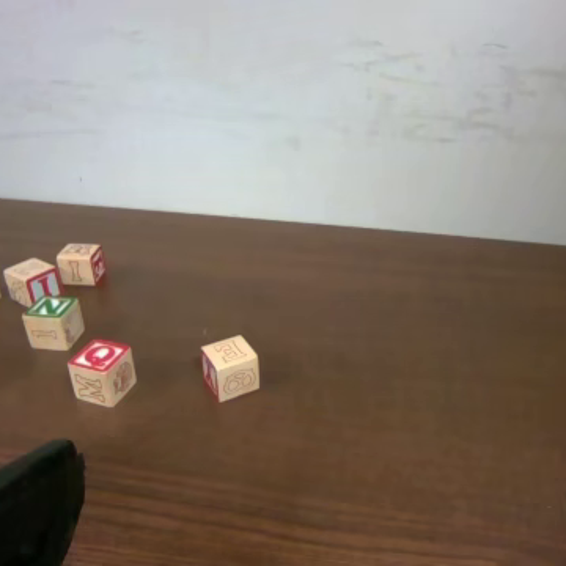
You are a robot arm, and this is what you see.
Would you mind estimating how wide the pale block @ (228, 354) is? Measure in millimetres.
Around 37 millimetres.

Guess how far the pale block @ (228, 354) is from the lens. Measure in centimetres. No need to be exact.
Around 35 centimetres.

